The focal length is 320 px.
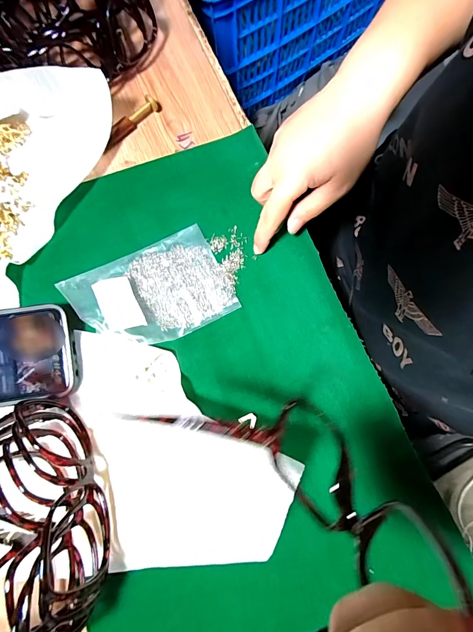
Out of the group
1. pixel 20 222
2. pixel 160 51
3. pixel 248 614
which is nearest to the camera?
pixel 248 614

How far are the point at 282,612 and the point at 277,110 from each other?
95.9 centimetres

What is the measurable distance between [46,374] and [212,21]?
0.645 meters

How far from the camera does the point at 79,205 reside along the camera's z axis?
0.322 meters

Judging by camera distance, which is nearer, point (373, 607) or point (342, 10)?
point (373, 607)

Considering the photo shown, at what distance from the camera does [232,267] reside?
1.003ft

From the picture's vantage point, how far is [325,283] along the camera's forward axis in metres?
0.296

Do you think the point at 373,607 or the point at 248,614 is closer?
the point at 373,607

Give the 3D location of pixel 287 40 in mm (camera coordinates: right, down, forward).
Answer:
(112, -595, 687)

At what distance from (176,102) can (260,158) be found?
112 millimetres

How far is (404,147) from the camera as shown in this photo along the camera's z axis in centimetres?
22.4

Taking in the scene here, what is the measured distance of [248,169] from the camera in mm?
323

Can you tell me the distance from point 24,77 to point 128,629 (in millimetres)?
473

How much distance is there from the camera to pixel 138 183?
328 millimetres

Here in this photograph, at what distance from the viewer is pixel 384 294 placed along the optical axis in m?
0.236

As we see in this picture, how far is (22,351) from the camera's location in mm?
285

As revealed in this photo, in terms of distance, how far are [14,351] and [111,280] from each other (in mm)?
98

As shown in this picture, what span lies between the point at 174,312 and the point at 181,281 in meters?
0.029

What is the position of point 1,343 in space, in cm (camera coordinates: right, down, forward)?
(-19.4, 2.2, 28.4)

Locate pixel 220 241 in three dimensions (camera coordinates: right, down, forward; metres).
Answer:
(-0.014, -0.071, 0.311)

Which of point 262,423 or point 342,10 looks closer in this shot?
point 262,423

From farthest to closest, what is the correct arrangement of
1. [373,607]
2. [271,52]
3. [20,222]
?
[271,52], [20,222], [373,607]

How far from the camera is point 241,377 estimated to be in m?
0.291
